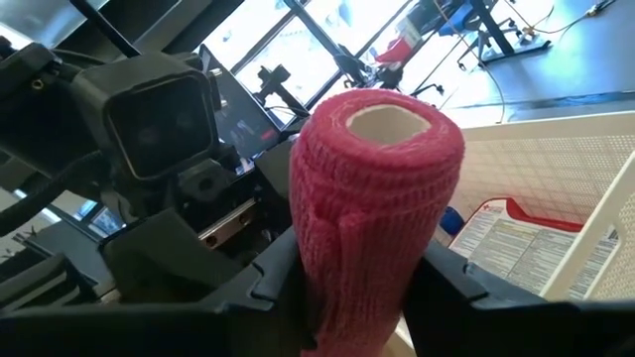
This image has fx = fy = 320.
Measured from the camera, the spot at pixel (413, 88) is 3719 mm away.
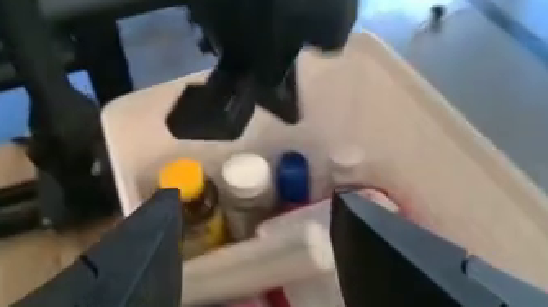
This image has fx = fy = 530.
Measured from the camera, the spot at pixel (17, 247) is 672 mm away.
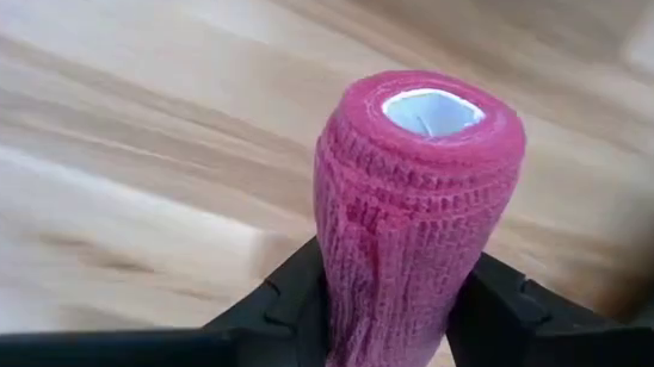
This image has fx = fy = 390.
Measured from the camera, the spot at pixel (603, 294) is 199 mm away.
